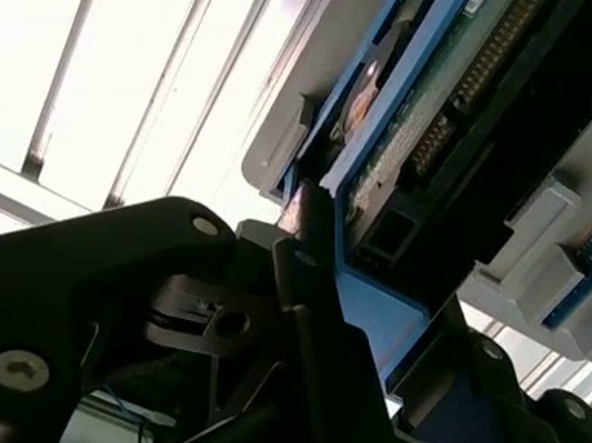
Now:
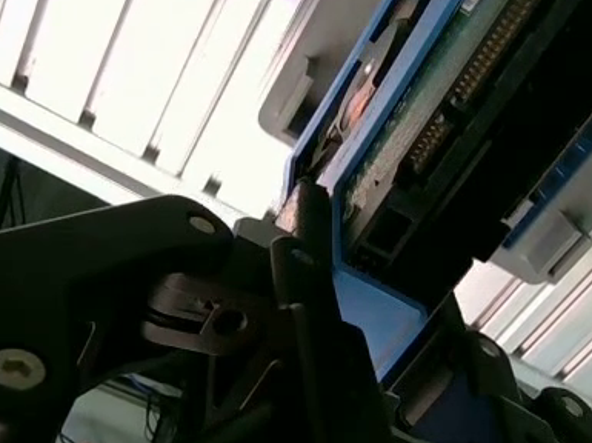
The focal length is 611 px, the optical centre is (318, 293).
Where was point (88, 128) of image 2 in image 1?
[33, 178]
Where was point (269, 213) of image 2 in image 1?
hidden
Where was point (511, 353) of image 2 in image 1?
hidden
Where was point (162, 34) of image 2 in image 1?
[121, 63]
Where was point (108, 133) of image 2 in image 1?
[59, 182]
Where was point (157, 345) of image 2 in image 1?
on the gripper
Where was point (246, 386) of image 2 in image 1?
on the gripper
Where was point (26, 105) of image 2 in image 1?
out of view
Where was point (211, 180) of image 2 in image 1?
hidden
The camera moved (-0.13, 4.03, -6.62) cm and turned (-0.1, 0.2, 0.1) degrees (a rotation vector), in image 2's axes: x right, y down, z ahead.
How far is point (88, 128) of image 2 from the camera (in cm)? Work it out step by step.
Match in image 1: (33, 178)
Lens distortion: small
Corrected for the turn = (33, 178) rotated by (0.1, -0.2, -0.1) degrees = (30, 177)
Shift in x = 30 - 88 = -58 px
Pixels from centre = 30 - 318 = -288 px
Depth = (focal length · move right - pixels from centre · move ahead) / shift = (611 · (-0.13) - (-288) · (-6.62)) / (-58) = (-79.43 - 1906.56) / (-58) = -1985.99 / (-58) = 34.2 cm
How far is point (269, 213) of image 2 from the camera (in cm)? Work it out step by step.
Match in image 1: hidden, so can't triangulate
Estimated depth ≈ 36.8 cm
